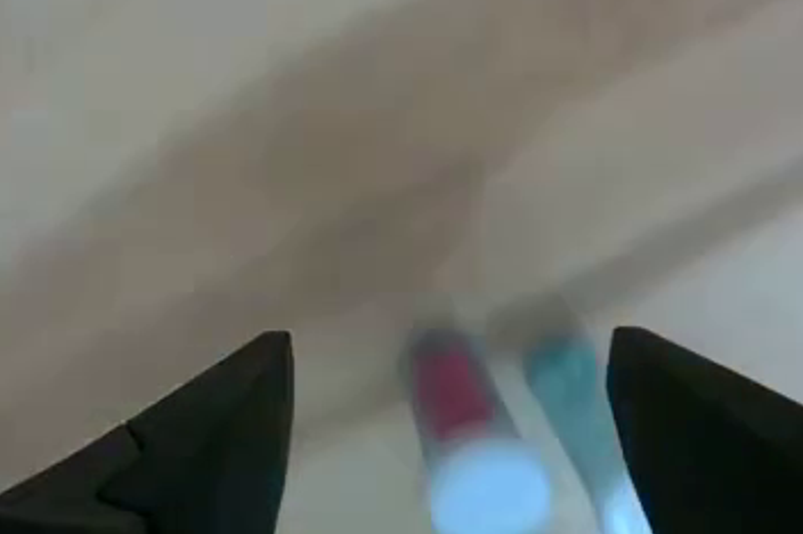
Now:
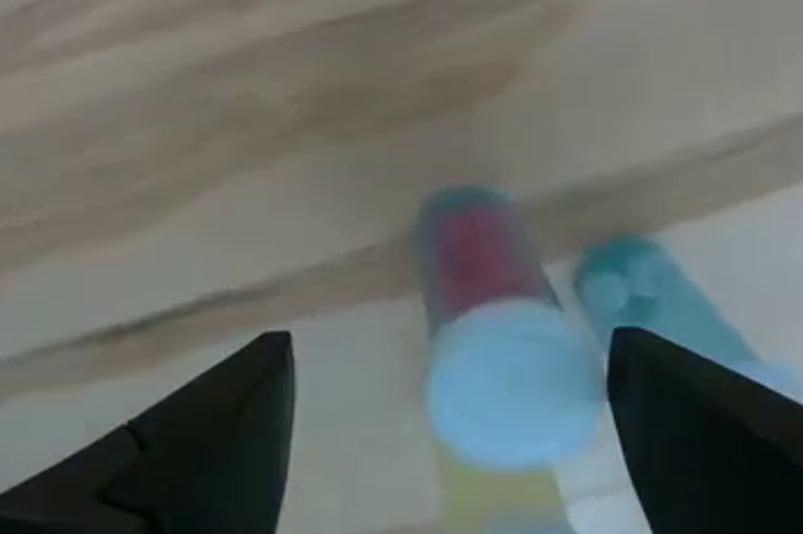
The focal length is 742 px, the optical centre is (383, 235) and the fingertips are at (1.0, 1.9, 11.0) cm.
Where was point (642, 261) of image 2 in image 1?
[575, 356]
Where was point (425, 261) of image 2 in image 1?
[413, 394]
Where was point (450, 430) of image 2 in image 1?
[449, 528]
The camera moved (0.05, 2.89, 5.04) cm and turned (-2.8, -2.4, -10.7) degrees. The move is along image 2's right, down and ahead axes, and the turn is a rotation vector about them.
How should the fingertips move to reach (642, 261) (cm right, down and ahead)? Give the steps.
Same point in image 1: (575, 356)
Lens distortion: small
Without the rotation = (575, 356) rotated by (2.8, 2.4, 10.7) degrees = (584, 357)
Disparity in y = 357 − 261 = 96 px
Pixels from centre = 357 − 235 = 122 px
Depth = (focal length × move down − pixels from centre × move ahead) ÷ disparity = (742 × 2.89 − 122 × 5.04) ÷ 96 = (2144.38 − 614.88) ÷ 96 = 1529.5 ÷ 96 = 15.9 cm
Right of the camera = (x − centre x) × depth ÷ focal length = (642 − 383) × 15.9 ÷ 742 = 5.6 cm
Down from the camera = (y − centre y) × depth ÷ focal length = (261 − 235) × 15.9 ÷ 742 = 0.6 cm
Offset = (right, down, depth) − fingertips = (5.6, 0.6, 15.9) − (1.0, 1.9, 11.0) = (4.6, -1.3, 4.9) cm
Between the fingers? no
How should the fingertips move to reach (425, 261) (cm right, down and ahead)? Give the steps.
Same point in image 1: (413, 394)
Lens distortion: small
Without the rotation = (413, 394) rotated by (2.8, 2.4, 10.7) degrees = (417, 363)
Disparity in y = 363 − 261 = 102 px
Pixels from centre = 363 − 235 = 128 px
Depth = (focal length × move down − pixels from centre × move ahead) ÷ disparity = (742 × 2.89 − 128 × 5.04) ÷ 102 = (2144.38 − 645.12) ÷ 102 = 1499.26 ÷ 102 = 14.7 cm
Right of the camera = (x − centre x) × depth ÷ focal length = (425 − 383) × 14.7 ÷ 742 = 0.8 cm
Down from the camera = (y − centre y) × depth ÷ focal length = (261 − 235) × 14.7 ÷ 742 = 0.5 cm
Offset = (right, down, depth) − fingertips = (0.8, 0.5, 14.7) − (1.0, 1.9, 11.0) = (-0.2, -1.4, 3.7) cm
Between the fingers? no
